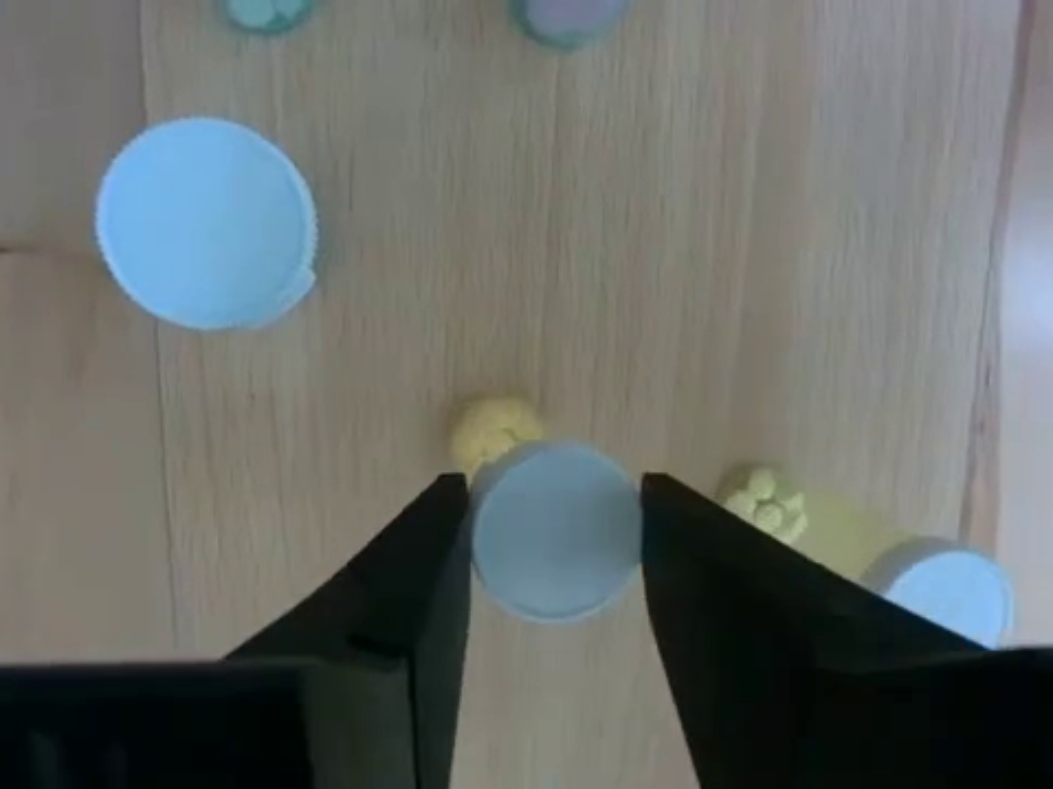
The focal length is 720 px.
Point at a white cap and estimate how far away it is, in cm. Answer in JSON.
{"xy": [207, 216], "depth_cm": 8.9}
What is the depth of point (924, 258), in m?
0.172
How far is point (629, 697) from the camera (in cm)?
17.7
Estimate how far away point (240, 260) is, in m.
0.091
